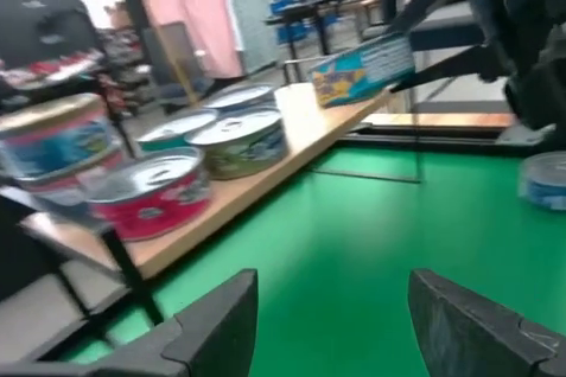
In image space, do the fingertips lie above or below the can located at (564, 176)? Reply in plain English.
The fingertips appear below the can located at (564, 176) in the image.

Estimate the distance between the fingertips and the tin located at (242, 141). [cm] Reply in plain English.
The Euclidean distance from the gripper fingertips to the tin located at (242, 141) is 21.4 centimeters.

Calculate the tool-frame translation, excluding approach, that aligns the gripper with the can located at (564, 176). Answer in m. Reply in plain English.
To line the gripper up with the can located at (564, 176) in its own frame, it should move 0.275 meters to the right and 0.044 meters down.

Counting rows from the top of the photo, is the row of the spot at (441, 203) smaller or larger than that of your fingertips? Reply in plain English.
The row number is smaller for the spot at (441, 203).

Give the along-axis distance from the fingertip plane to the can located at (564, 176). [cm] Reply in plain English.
The forward offset of the can located at (564, 176) from the gripper's fingertips along the gripper's pointing direction is 30.7 centimeters.

